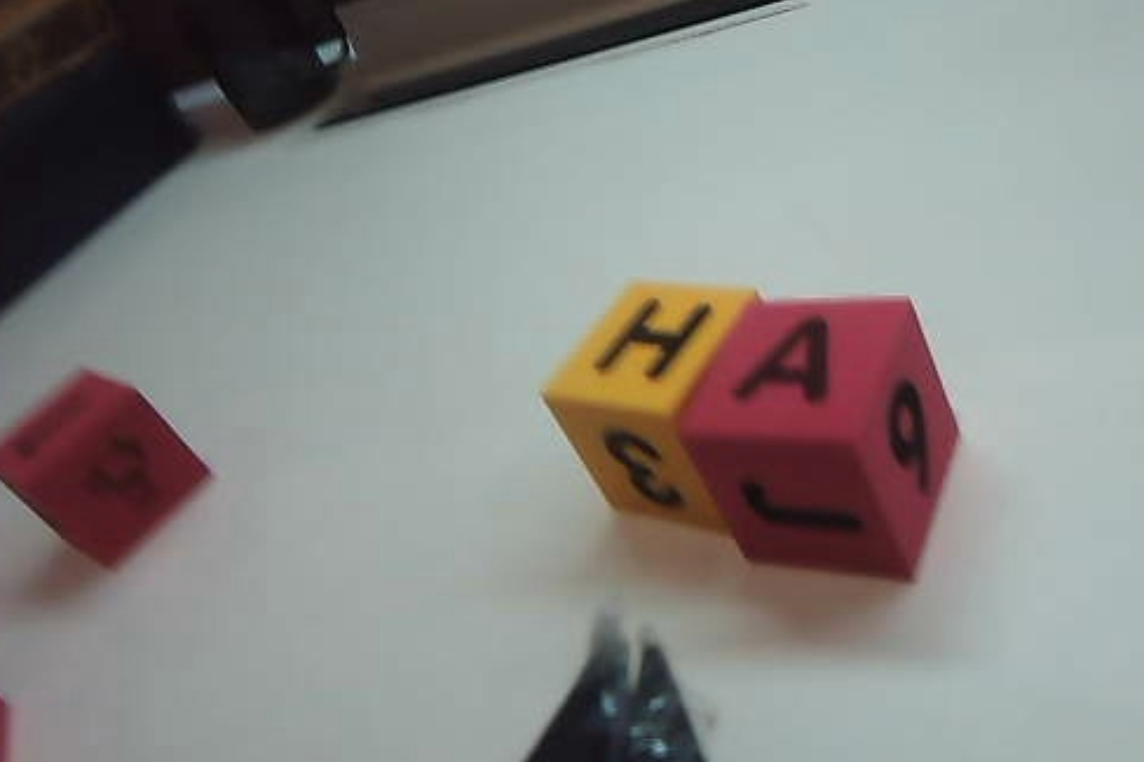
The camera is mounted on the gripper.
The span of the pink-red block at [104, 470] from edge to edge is 0.067 m.
